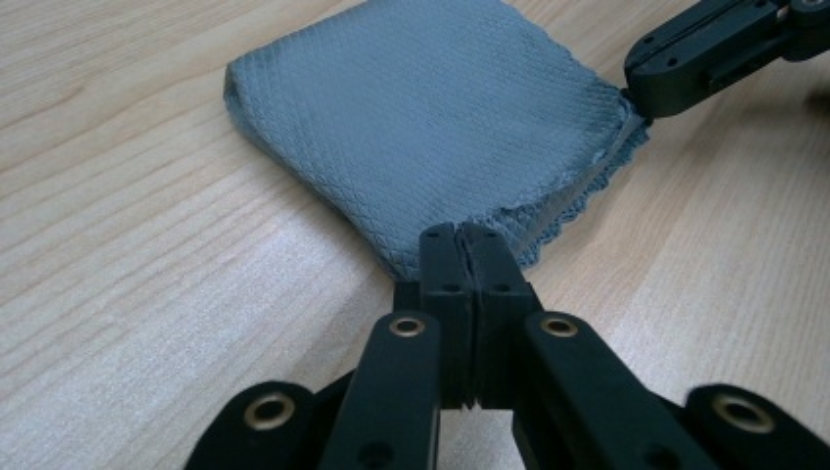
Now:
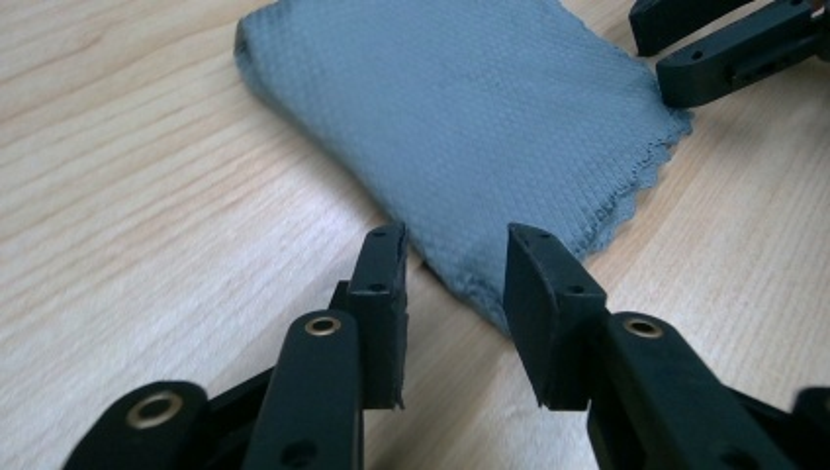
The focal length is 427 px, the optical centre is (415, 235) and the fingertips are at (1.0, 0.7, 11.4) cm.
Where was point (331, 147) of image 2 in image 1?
[323, 191]
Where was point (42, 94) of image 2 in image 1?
[22, 151]
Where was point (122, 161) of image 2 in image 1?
[111, 221]
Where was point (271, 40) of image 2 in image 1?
[260, 83]
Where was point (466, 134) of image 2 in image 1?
[454, 173]
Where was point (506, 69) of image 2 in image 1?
[492, 107]
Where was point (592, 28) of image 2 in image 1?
[580, 58]
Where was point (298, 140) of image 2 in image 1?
[294, 190]
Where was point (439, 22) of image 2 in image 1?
[427, 60]
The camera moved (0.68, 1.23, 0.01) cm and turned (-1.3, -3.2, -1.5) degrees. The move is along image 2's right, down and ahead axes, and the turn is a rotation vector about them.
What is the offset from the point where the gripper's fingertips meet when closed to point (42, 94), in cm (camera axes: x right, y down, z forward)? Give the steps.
Match in image 1: (22, 151)
Lens distortion: small
Without the rotation = (22, 151) rotated by (1.3, 3.2, 1.5) degrees = (65, 136)
Shift in y = 136 - 94 = 42 px
Pixels from centre = 136 - 235 = -99 px
Depth = (focal length * move down - pixels from centre * move ahead) / shift = (427 * 1.23 - (-99) * 0.01) / 42 = (525.21 - (-0.99)) / 42 = 526.2 / 42 = 12.5 cm
Right of the camera: about -11.1 cm
Down from the camera: about -4.2 cm
Offset = (right, down, depth) - fingertips = (-11.1, -4.2, 12.5) - (1.0, 0.7, 11.4) = (-12.1, -4.9, 1.1) cm
If I closed now, would that point be between the fingertips? no
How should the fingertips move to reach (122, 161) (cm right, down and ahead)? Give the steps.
Match in image 1: (111, 221)
Lens distortion: small
Without the rotation = (111, 221) rotated by (1.3, 3.2, 1.5) degrees = (146, 205)
Shift in y = 205 - 161 = 44 px
Pixels from centre = 205 - 235 = -30 px
Depth = (focal length * move down - pixels from centre * move ahead) / shift = (427 * 1.23 - (-30) * 0.01) / 44 = (525.21 - (-0.3)) / 44 = 525.51 / 44 = 11.9 cm
Right of the camera = (x - centre x) * depth / focal length = (122 - 415) * 11.9 / 427 = -8.2 cm
Down from the camera = (y - centre y) * depth / focal length = (161 - 235) * 11.9 / 427 = -2.1 cm
Offset = (right, down, depth) - fingertips = (-8.2, -2.1, 11.9) - (1.0, 0.7, 11.4) = (-9.2, -2.8, 0.5) cm
If I closed now, would that point be between the fingertips? no
